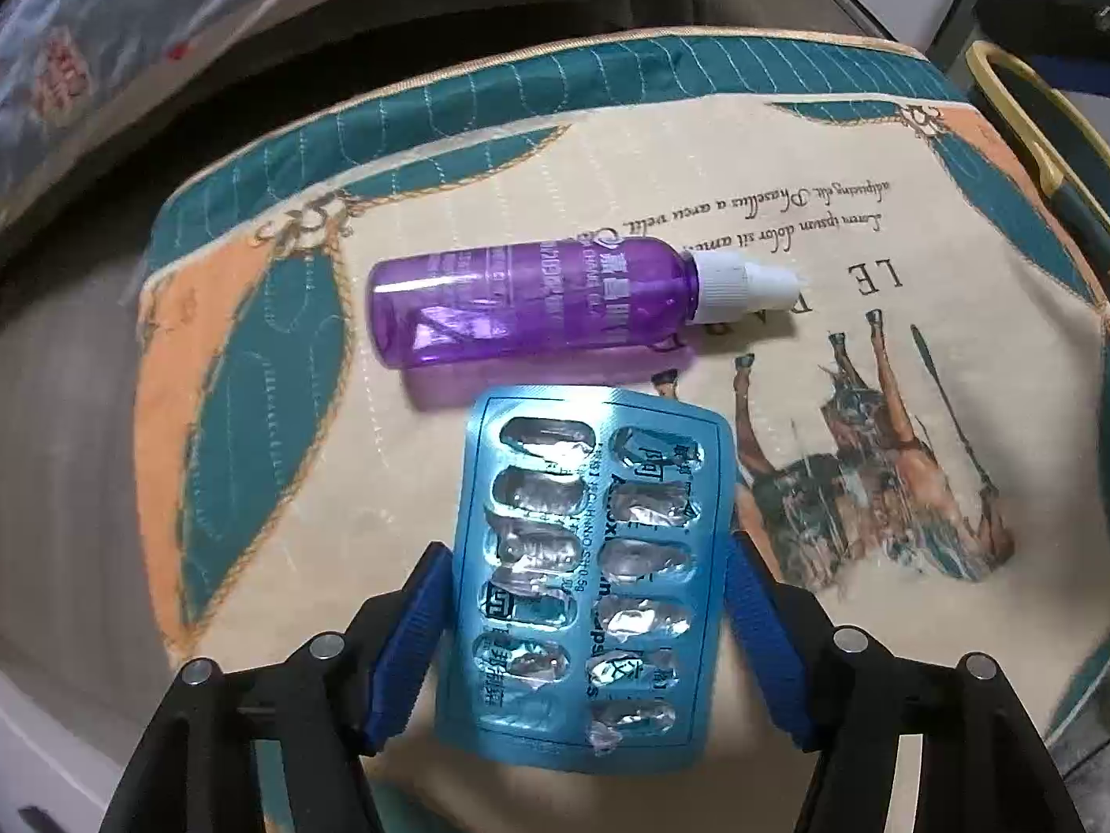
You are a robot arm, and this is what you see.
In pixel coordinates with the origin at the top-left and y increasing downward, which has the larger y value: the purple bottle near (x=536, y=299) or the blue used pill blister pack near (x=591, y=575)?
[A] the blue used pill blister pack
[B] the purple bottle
[A]
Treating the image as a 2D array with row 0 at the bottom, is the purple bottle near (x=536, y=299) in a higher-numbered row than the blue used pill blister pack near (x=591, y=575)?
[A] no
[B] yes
[B]
